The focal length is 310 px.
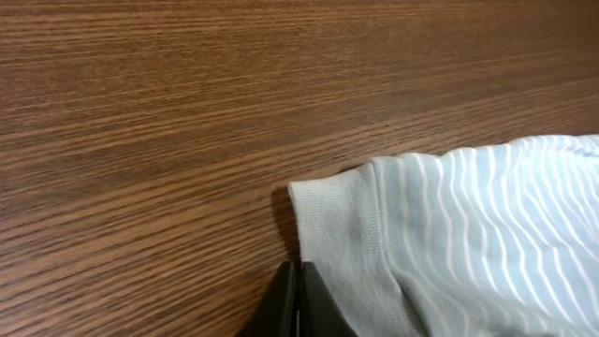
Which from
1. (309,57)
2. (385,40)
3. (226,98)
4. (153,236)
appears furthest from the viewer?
(385,40)

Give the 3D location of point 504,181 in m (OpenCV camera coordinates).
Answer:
(0.105, 0.006, 0.154)

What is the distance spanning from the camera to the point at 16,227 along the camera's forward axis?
0.081 m

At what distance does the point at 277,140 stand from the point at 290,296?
0.205ft

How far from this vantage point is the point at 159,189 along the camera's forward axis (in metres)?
0.097

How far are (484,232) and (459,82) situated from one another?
0.280 feet

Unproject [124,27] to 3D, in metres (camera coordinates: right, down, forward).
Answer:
(-0.065, -0.052, 0.111)

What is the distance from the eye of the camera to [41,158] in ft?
0.290

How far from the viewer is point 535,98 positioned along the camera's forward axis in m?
0.196

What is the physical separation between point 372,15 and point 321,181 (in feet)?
0.342

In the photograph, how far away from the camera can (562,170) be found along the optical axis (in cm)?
17.4

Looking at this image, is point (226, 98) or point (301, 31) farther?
point (301, 31)

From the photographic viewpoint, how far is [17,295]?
0.253 feet

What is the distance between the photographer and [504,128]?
0.173 m

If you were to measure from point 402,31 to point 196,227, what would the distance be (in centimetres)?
15.0

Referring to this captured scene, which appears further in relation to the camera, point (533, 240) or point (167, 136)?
point (533, 240)

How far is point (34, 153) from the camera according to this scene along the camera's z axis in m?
0.088

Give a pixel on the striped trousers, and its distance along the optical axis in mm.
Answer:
[487, 215], 142 mm
